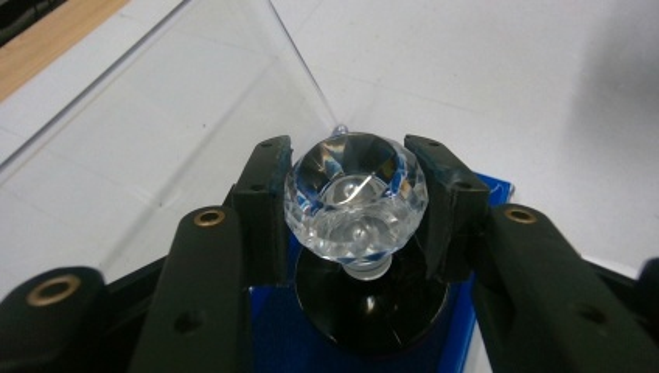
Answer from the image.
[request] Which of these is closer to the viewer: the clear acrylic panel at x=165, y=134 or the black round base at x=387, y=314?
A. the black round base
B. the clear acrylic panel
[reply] A
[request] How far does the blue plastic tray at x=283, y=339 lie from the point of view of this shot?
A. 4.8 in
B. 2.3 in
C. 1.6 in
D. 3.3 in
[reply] A
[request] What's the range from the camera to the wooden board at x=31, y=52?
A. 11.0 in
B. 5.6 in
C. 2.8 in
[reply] A
